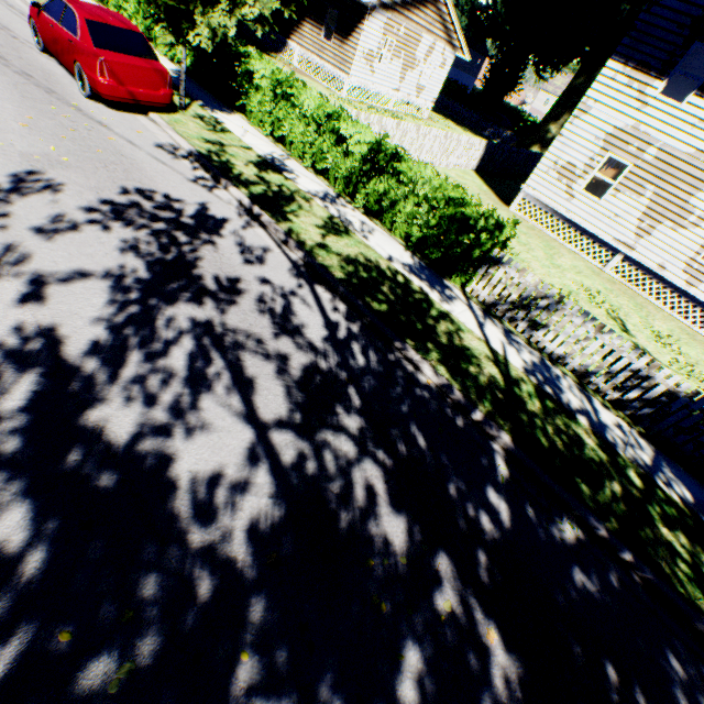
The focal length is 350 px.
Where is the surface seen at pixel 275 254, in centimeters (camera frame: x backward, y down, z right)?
(-705, -195, -153)

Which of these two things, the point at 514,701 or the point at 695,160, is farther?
the point at 695,160

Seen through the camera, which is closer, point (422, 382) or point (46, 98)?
point (422, 382)

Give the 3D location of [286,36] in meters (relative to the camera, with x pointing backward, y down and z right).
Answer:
(-23.30, -20.86, -4.33)

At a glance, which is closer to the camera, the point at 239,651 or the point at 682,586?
the point at 239,651

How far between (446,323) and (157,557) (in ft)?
20.0

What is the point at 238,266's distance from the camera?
632 cm

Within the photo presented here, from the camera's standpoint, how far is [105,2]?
15.5 m

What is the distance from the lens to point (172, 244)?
239 inches

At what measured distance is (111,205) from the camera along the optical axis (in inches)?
246

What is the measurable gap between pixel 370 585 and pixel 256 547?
1.19 m

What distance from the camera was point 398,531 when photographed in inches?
157

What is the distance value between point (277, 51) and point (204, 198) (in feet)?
84.3

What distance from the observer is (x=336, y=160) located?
9.87 meters

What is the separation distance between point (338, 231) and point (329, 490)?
6332mm

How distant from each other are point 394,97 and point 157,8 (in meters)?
20.5

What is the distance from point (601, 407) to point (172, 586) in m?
7.95

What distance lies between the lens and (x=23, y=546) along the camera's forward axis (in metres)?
2.80

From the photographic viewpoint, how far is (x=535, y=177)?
1577 centimetres

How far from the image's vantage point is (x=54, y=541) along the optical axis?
9.47 ft

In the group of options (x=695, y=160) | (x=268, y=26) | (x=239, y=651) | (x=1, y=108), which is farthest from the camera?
(x=268, y=26)

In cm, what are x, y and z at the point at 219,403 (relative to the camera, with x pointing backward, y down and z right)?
(-430, 62, -162)

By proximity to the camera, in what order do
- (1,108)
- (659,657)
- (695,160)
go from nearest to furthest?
(659,657) < (1,108) < (695,160)
